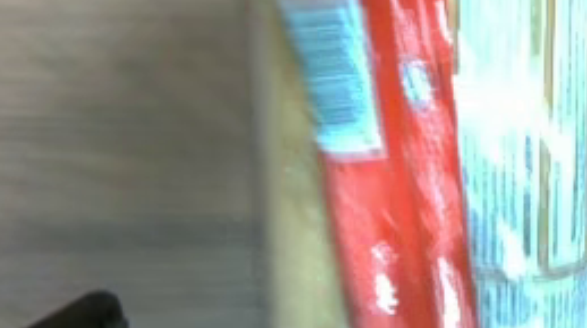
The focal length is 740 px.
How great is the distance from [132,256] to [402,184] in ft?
0.300

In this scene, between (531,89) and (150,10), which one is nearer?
(531,89)

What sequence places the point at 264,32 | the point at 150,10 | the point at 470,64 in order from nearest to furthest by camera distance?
the point at 470,64 < the point at 264,32 < the point at 150,10

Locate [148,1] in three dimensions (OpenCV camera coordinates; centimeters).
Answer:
(-3.6, -4.2, 19.6)

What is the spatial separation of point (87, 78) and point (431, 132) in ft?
0.317

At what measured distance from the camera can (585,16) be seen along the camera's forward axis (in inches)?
6.00

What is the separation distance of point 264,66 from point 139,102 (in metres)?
0.043

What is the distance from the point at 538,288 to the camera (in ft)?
0.559

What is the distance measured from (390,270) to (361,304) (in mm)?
11

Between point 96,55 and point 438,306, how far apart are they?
108 mm

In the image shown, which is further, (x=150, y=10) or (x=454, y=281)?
(x=150, y=10)

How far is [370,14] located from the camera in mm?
147

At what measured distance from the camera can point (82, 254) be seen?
22.1cm

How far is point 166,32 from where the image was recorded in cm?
19.8

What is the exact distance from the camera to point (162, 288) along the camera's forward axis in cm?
22.1

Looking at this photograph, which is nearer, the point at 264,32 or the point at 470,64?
the point at 470,64

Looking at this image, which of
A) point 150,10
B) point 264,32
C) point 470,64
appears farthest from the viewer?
point 150,10

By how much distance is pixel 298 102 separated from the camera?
164 millimetres

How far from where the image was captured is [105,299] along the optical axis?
100 millimetres

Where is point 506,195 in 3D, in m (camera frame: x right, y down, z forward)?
(0.048, 0.008, 0.162)

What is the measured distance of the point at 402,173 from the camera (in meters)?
0.157

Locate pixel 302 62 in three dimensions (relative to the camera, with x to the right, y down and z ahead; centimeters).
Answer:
(0.2, -2.1, 15.7)
